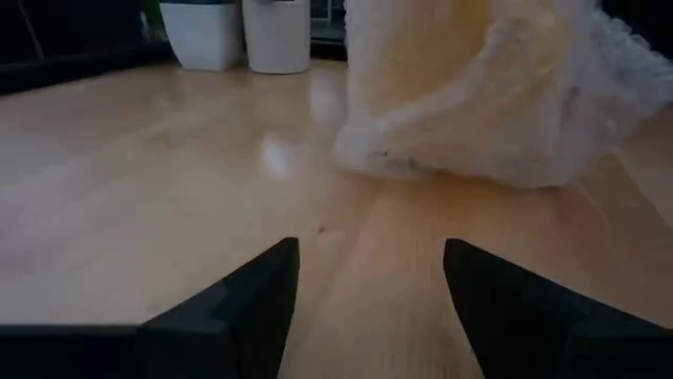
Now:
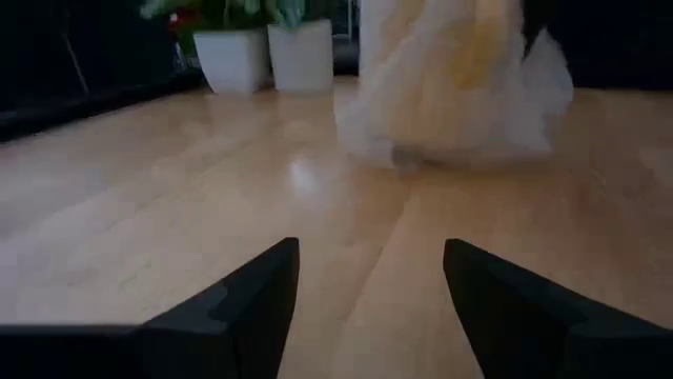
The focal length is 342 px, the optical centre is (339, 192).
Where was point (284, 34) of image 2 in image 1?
[259, 9]
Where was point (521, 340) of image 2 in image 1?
on the gripper
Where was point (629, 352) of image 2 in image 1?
on the gripper
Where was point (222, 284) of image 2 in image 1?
on the gripper
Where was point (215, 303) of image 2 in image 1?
on the gripper
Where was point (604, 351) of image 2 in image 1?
on the gripper
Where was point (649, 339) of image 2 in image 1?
on the gripper
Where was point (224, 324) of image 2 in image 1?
on the gripper
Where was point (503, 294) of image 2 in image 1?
on the gripper
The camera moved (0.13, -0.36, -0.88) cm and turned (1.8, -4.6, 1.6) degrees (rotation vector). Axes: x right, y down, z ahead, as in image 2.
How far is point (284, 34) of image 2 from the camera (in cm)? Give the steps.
Match in image 1: (259, 9)
Lens distortion: small
Corrected for the turn = (259, 9) rotated by (-1.8, 4.6, -1.6) degrees = (284, 27)
Disparity in y = 27 − 34 = -7 px, too small to triangulate
Depth by eye ≈ 37.6 cm
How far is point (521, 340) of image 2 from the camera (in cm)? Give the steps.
Match in image 1: it moves with the camera, so can't triangulate
Depth by eye ≈ 6.8 cm
